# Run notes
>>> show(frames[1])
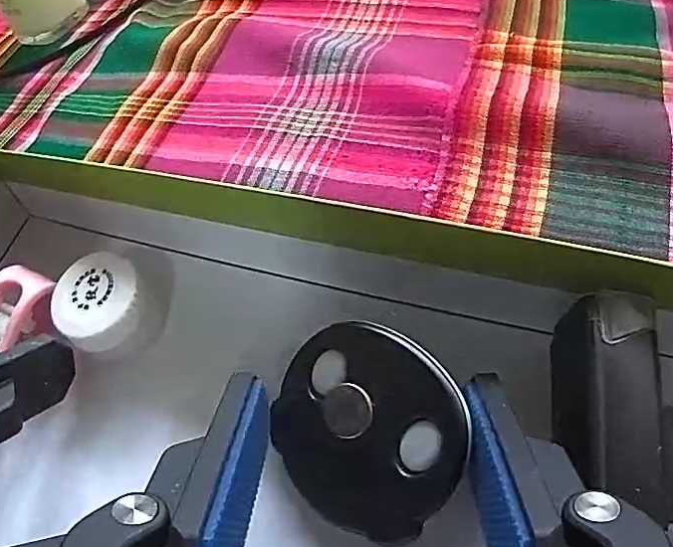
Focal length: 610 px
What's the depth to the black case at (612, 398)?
about 4.0 inches
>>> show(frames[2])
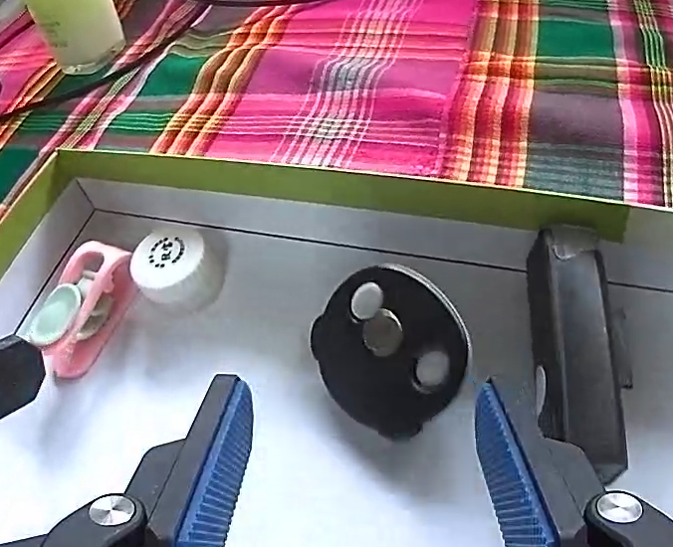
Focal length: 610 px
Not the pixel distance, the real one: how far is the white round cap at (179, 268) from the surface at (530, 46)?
about 7.3 inches
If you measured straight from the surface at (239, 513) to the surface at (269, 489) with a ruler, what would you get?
about 0.4 inches
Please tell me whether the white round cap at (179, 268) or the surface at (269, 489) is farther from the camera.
the white round cap at (179, 268)
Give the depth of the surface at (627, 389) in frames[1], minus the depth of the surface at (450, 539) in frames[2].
-1.6 inches
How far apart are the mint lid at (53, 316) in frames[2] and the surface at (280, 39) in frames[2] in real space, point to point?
about 7.4 inches
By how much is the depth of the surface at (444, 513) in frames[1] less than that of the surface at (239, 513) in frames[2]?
1.4 inches
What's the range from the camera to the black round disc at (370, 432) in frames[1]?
about 4.5 inches
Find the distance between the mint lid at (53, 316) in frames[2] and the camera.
about 7.2 inches
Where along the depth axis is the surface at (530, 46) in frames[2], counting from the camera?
about 10.1 inches
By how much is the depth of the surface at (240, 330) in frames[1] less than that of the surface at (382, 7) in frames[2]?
5.6 inches
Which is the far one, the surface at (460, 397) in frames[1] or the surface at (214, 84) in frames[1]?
the surface at (214, 84) in frames[1]
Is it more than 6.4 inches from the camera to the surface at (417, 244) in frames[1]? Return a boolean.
false
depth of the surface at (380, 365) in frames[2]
about 6.1 inches
